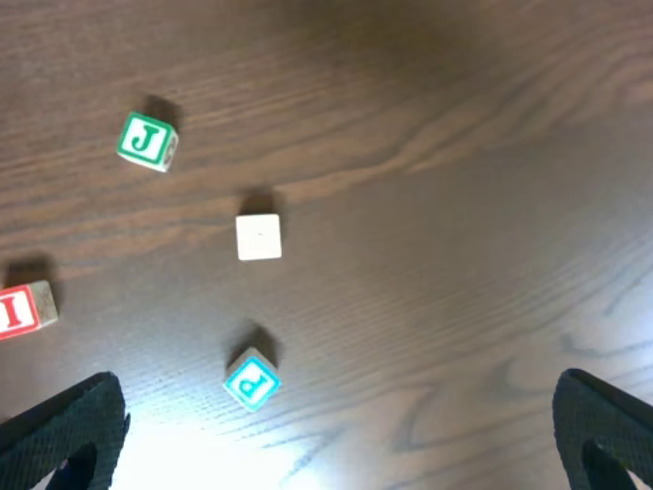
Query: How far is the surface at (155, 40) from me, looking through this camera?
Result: About 0.329 m from the camera.
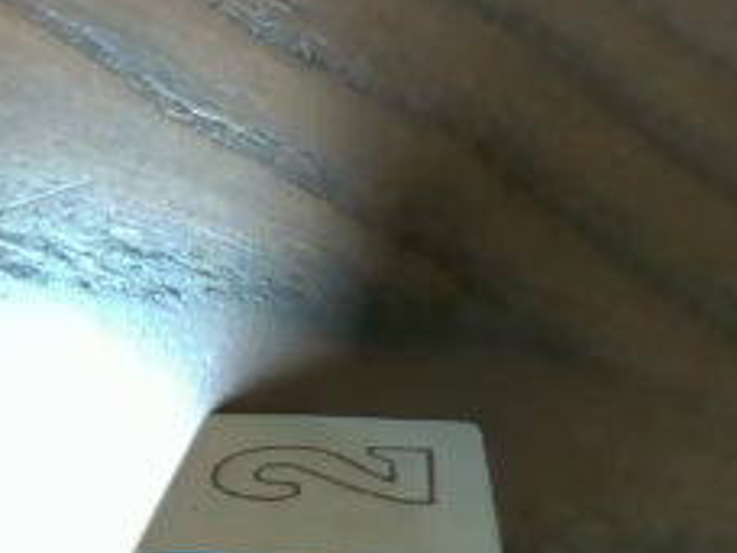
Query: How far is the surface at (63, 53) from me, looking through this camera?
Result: About 0.102 m from the camera.
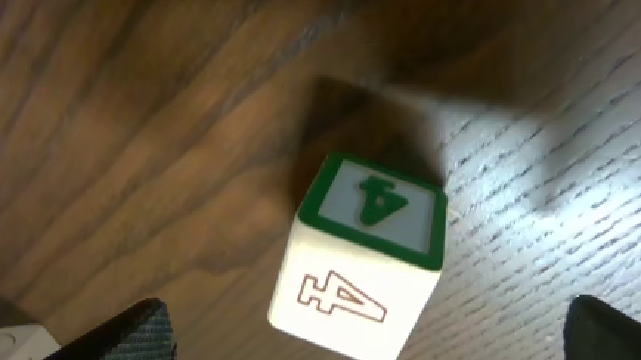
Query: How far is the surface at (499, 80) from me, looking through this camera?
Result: About 0.096 m from the camera.
